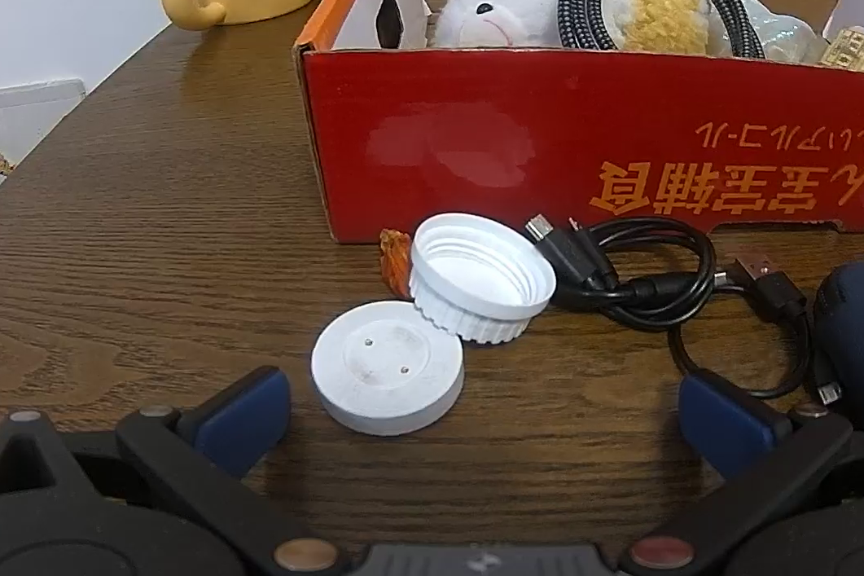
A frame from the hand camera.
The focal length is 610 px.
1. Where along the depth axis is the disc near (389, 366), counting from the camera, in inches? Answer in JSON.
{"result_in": 6.0}
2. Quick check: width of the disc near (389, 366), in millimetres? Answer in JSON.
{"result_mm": 40}
